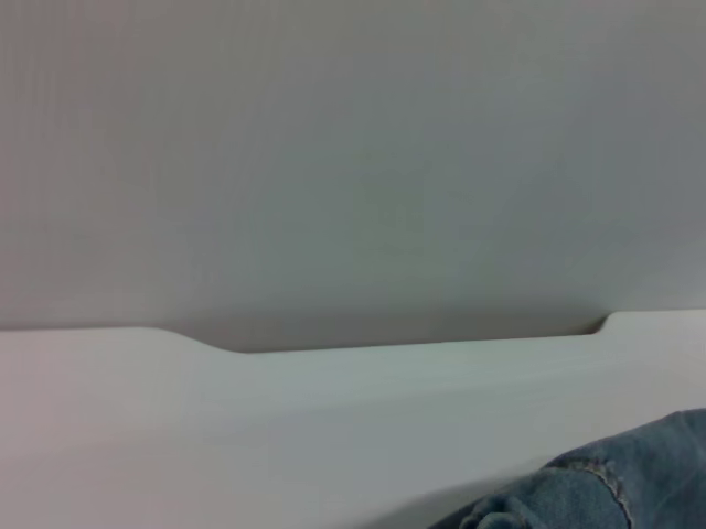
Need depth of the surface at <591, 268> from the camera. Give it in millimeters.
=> 520
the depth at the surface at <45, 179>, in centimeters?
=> 29.8
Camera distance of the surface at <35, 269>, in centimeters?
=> 32.9
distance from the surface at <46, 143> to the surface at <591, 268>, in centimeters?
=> 39.6
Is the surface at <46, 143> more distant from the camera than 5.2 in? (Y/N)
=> Y
